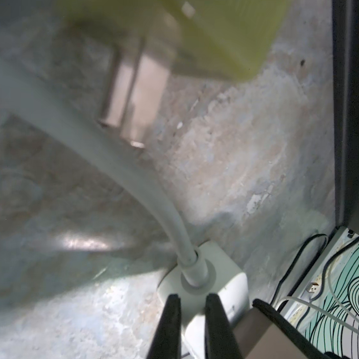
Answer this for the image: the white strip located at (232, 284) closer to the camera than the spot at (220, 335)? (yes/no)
No
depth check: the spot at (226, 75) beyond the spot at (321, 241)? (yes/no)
No
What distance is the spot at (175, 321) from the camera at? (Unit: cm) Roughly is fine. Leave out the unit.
8
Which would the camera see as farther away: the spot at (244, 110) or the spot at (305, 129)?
spot at (305, 129)
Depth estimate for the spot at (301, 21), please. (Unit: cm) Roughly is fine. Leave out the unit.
9
